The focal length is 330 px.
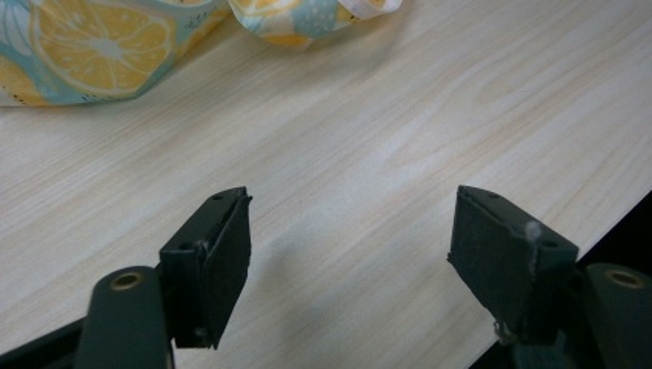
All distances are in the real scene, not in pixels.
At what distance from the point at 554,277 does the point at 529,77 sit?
115mm

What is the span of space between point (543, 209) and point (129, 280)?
133 millimetres

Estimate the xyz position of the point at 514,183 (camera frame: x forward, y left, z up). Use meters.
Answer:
(0.127, -0.072, 0.000)

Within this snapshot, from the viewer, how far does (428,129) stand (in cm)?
13.9

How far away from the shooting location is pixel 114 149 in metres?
0.142

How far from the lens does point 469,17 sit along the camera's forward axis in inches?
6.49

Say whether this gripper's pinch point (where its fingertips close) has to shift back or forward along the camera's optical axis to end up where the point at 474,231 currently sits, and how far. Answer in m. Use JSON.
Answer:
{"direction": "back", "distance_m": 0.029}

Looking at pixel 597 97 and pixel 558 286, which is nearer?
pixel 558 286

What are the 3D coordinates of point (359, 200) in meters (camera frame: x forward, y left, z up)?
(0.127, -0.012, -0.006)

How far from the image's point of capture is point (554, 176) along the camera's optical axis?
0.128 meters

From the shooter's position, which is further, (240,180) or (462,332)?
(240,180)

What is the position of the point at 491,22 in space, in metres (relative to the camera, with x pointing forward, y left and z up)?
(0.163, -0.081, 0.080)

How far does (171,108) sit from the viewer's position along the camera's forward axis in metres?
0.149

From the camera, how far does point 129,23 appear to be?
0.129 metres

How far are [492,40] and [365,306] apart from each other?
0.136 meters

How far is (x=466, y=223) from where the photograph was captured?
0.287 feet

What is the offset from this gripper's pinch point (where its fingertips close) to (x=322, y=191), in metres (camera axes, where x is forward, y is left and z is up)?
(0.016, 0.011, 0.005)

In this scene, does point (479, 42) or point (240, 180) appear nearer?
point (240, 180)

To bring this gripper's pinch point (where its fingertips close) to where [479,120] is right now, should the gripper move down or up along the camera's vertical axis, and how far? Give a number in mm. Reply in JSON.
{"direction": "up", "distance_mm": 34}

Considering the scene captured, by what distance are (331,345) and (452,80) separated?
0.395ft

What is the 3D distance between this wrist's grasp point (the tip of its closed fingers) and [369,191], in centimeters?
1.7

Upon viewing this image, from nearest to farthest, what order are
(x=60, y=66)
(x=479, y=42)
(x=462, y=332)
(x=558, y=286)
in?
(x=558, y=286) < (x=462, y=332) < (x=60, y=66) < (x=479, y=42)

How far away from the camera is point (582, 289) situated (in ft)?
0.205

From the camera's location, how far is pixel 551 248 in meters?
0.064

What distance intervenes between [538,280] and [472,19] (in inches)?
5.68

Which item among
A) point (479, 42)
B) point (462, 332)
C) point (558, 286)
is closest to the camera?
point (558, 286)

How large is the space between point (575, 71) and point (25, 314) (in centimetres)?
23.9
